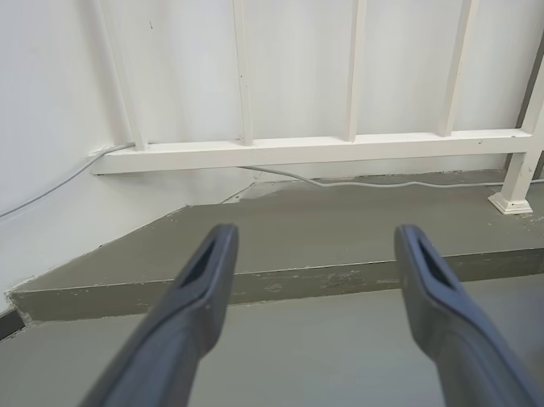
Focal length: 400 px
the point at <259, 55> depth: 893 mm
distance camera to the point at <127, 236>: 824 mm
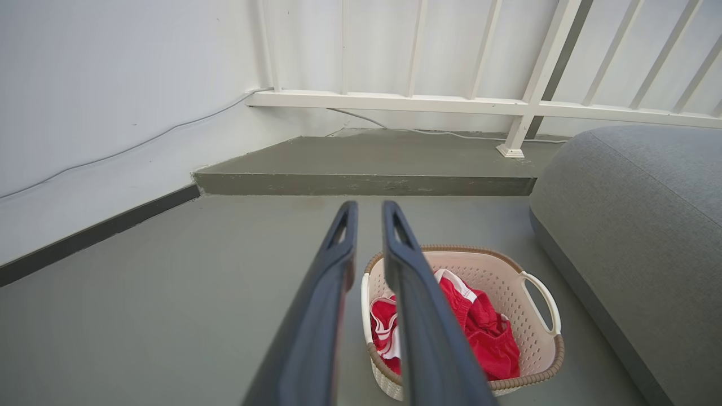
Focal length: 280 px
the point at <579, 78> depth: 1003 mm
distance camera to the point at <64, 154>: 534 mm
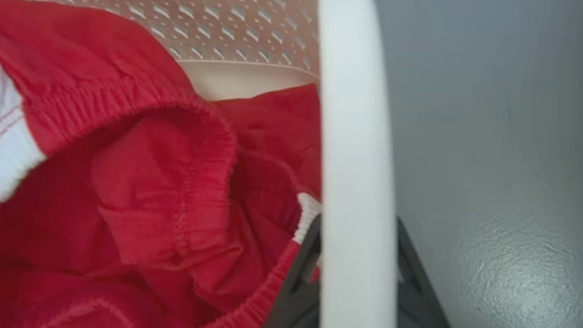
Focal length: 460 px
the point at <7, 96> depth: 137 mm
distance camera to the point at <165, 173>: 156 mm
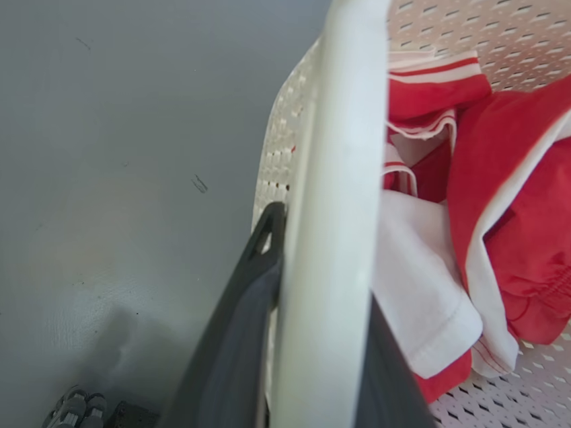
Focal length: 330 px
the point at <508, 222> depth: 149 mm
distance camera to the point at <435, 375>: 159 mm
